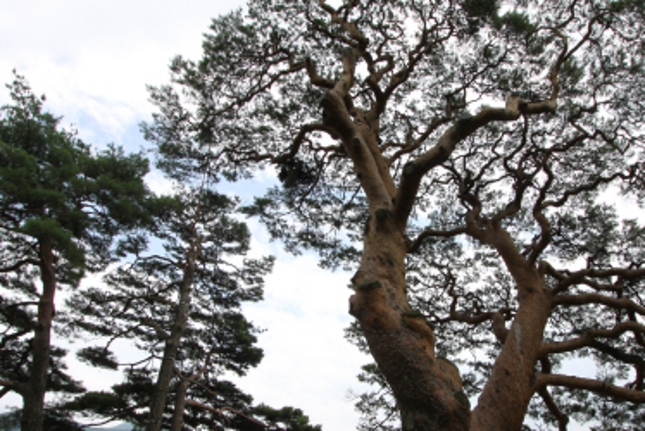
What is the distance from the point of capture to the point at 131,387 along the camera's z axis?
11553mm

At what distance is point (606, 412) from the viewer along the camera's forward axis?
803 cm

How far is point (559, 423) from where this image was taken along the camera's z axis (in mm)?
6984

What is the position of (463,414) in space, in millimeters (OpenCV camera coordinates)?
(1463, 2064, 4489)

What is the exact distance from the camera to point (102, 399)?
34.5 ft

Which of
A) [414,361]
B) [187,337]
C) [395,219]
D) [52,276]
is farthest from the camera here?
[187,337]

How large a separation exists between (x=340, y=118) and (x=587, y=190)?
528 cm

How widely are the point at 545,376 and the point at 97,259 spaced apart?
31.5ft

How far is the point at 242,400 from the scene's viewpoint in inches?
463

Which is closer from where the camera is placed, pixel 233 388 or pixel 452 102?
pixel 452 102

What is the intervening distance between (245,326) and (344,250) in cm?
386

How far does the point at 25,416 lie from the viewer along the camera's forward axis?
9248 mm

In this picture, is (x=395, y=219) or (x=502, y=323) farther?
(x=502, y=323)

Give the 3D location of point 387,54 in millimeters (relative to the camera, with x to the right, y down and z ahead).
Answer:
(1185, -2780, 8369)

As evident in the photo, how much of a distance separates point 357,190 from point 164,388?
6266 millimetres

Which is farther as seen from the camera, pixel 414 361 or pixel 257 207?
pixel 257 207

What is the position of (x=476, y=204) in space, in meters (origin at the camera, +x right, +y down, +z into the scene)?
(2.77, -0.18, 8.06)

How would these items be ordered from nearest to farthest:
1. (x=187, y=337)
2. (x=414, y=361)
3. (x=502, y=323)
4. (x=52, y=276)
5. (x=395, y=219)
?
(x=414, y=361), (x=395, y=219), (x=502, y=323), (x=52, y=276), (x=187, y=337)

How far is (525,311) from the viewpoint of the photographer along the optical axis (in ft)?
21.3

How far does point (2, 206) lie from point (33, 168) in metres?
0.98

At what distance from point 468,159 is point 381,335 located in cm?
528

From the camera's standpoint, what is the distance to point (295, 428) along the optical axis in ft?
35.8

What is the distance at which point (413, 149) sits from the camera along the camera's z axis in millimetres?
8265
